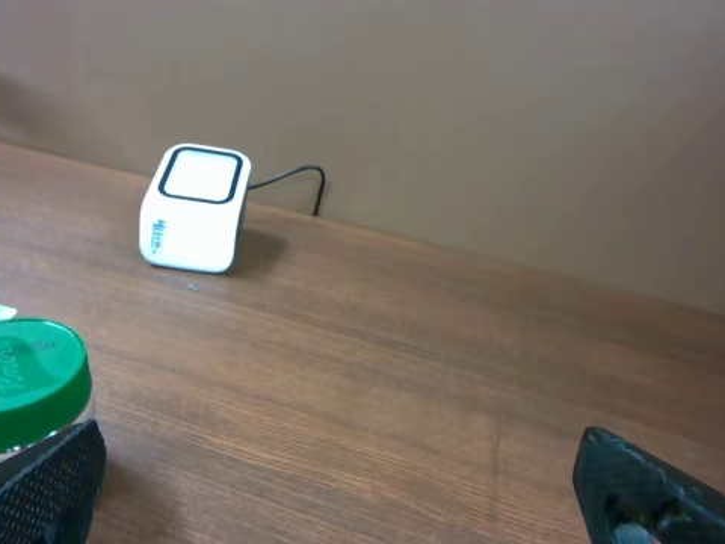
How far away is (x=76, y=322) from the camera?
36.7 centimetres

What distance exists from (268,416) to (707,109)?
1.720 feet

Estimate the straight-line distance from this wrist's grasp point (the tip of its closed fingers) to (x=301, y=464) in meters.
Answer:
0.22

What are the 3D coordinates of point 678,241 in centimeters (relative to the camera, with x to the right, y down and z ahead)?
(36.4, -3.6, 57.8)

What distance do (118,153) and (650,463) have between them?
0.71 metres

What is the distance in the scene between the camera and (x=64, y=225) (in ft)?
1.62

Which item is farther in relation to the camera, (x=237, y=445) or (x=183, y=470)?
(x=237, y=445)

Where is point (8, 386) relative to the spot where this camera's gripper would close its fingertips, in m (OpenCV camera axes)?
(-0.136, 0.011, 0.092)

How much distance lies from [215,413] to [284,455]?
0.06 meters

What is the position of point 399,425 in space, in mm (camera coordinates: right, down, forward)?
(25, 107, 344)

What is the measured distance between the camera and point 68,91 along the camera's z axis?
0.62 m

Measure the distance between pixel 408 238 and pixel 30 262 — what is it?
0.41m

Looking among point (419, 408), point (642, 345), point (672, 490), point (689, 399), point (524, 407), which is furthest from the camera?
point (642, 345)

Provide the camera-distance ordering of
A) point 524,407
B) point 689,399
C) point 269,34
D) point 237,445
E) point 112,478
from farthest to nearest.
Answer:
point 269,34 → point 689,399 → point 524,407 → point 237,445 → point 112,478

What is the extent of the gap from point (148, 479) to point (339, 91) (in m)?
0.45

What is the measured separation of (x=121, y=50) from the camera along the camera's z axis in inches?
22.85

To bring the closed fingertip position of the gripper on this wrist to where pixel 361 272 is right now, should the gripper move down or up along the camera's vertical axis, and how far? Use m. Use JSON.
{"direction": "up", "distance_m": 0.034}

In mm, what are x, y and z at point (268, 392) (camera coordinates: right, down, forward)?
(-67, 85, 346)

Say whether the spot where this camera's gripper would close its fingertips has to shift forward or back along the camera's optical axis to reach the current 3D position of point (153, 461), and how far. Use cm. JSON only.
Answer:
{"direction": "forward", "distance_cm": 18.3}

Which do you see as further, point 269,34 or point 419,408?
point 269,34

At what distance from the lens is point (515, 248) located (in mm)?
615

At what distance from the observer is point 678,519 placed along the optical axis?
6.9 cm

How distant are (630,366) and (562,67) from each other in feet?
1.01

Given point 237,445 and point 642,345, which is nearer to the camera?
point 237,445

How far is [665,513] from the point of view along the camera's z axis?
0.235 ft

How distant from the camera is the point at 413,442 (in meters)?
0.33

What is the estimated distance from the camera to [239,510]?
264mm
